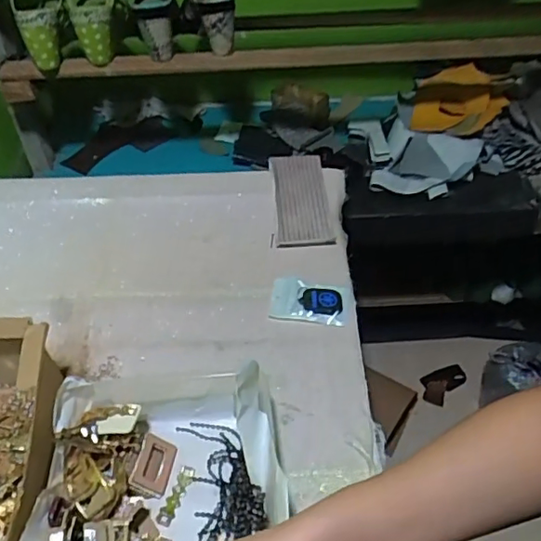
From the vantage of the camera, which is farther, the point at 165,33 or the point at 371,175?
the point at 371,175

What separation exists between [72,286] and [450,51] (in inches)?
26.53

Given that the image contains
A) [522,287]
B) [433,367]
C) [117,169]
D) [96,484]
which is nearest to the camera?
[96,484]

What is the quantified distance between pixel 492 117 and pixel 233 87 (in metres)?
0.544

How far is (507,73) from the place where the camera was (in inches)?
41.65

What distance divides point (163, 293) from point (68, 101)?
2.264 ft

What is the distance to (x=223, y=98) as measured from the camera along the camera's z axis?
1.262m

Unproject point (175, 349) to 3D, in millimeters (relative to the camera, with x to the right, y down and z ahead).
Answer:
(-111, 91, 657)

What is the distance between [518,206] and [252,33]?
561 millimetres

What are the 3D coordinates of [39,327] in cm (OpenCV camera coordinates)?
(-22.2, 5.5, 54.3)

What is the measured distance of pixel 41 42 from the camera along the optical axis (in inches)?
33.88

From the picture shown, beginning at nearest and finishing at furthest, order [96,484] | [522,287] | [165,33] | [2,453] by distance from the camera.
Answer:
[96,484] < [2,453] < [165,33] < [522,287]

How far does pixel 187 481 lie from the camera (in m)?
0.549

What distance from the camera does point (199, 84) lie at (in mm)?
1242

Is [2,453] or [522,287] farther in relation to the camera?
[522,287]

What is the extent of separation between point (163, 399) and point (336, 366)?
194 millimetres

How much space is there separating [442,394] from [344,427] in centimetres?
89.0

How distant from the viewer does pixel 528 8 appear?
1.051 meters

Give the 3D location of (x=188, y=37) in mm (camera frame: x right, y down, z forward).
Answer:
(-149, -423, 1026)

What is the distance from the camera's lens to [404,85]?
4.060ft

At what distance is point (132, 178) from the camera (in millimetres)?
853

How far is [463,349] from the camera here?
1.459 metres

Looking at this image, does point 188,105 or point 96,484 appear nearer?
point 96,484
